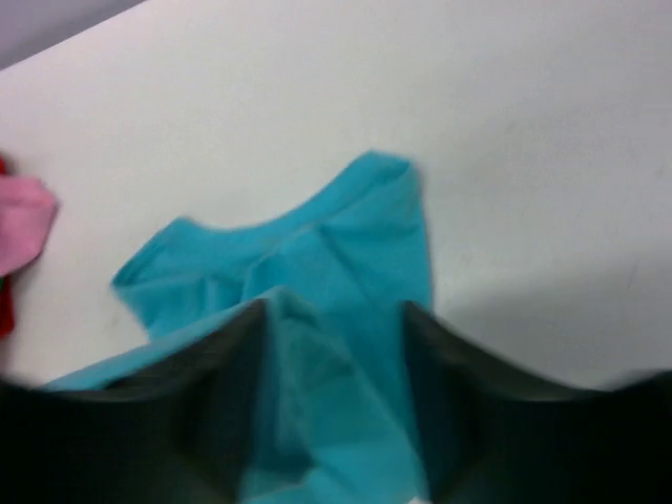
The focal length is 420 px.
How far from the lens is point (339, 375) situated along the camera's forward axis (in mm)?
253

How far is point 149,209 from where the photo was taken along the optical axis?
345 mm

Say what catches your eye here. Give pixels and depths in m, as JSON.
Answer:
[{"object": "teal t-shirt", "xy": [348, 242], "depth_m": 0.271}]

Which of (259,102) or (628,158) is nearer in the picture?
(628,158)

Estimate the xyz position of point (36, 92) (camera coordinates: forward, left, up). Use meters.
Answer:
(0.410, 0.299, 0.158)

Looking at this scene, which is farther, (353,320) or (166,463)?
(353,320)

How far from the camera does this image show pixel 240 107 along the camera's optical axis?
32.7 cm

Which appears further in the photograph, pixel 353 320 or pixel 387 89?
pixel 387 89

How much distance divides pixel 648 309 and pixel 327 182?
20.7 cm

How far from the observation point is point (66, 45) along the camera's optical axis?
403 mm

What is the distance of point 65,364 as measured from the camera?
0.356m

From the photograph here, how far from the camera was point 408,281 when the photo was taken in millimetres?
261

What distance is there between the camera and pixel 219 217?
1.053ft

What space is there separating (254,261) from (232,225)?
47mm

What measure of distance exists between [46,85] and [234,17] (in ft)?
0.709

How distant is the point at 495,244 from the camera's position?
0.254m

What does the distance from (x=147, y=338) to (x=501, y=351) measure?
0.854ft

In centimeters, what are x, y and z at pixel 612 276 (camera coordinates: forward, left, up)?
(23.1, -15.8, -1.5)
